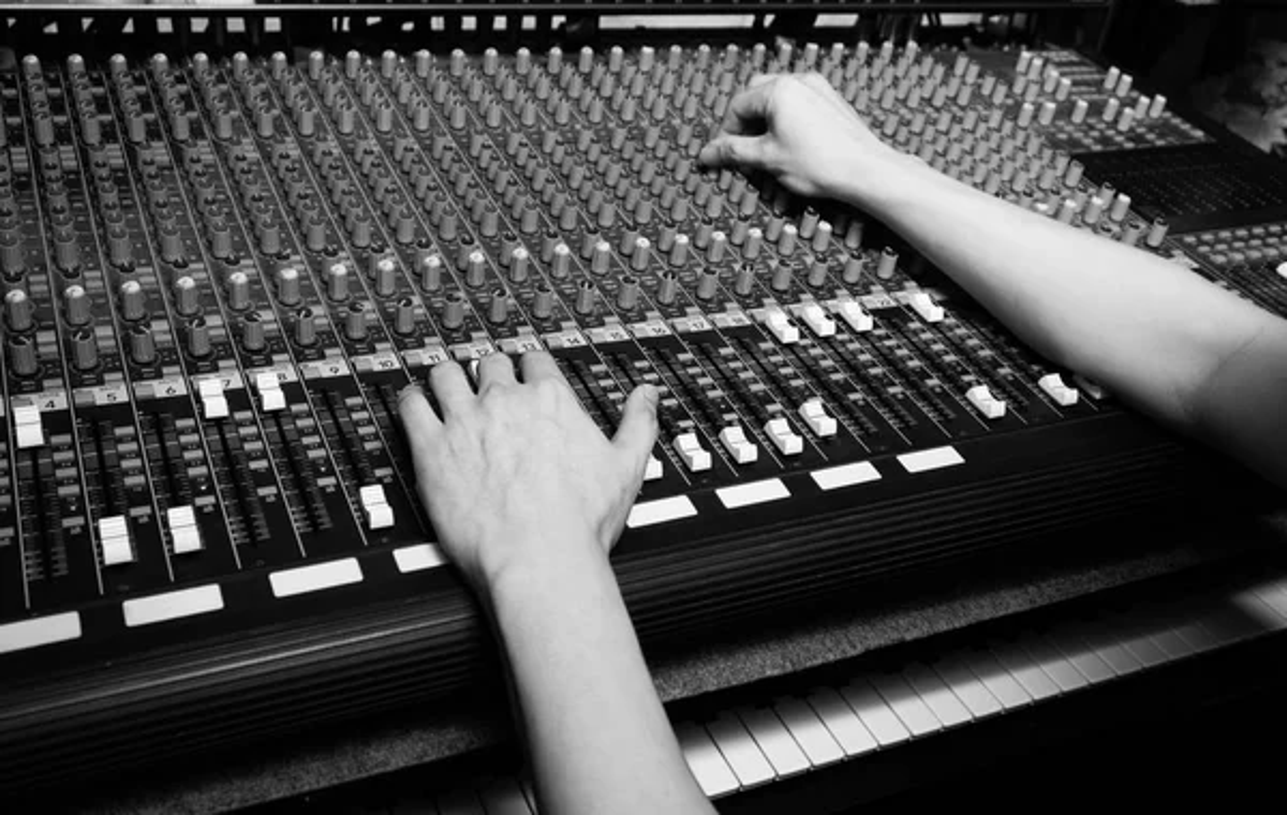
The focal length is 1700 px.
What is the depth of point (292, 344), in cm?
104.4
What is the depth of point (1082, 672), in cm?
121.6
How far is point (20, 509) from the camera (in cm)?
91.8
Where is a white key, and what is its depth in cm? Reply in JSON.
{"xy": [841, 721], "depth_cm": 115.1}
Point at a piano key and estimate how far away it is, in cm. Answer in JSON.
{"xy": [966, 685], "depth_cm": 119.0}
